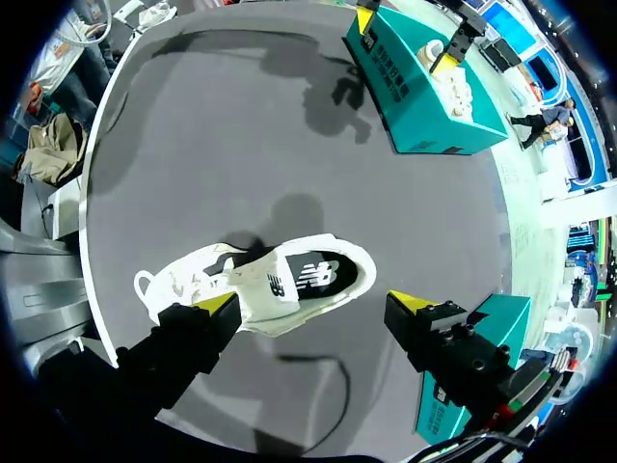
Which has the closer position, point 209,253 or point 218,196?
point 209,253

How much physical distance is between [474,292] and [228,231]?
1.790 feet

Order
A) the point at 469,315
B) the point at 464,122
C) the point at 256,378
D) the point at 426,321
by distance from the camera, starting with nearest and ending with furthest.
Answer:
1. the point at 426,321
2. the point at 464,122
3. the point at 256,378
4. the point at 469,315

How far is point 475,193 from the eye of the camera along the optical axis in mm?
397

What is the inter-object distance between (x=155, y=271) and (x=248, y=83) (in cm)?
35.9

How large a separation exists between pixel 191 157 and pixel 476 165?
66.3 centimetres

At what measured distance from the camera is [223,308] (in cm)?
8.5

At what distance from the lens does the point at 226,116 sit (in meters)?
0.287

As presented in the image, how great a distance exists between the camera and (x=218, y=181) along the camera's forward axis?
274 millimetres

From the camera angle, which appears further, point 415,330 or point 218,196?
point 218,196

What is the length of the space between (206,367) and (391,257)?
0.311 m

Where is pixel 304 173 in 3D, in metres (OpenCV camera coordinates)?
(-0.013, -0.074, 0.303)

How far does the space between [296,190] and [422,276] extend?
0.271 m

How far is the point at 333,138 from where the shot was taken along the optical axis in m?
0.322

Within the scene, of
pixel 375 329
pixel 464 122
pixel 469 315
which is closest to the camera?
pixel 464 122

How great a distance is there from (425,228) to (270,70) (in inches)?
16.82

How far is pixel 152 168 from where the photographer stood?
251 mm

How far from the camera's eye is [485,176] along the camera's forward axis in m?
0.423

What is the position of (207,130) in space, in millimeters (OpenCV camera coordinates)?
(-171, -149, 278)

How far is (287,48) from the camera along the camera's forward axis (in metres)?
0.334

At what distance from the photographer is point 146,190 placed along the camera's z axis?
0.803 ft

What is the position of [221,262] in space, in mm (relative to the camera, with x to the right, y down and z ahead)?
(-112, 49, 228)

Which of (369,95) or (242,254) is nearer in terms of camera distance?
(242,254)
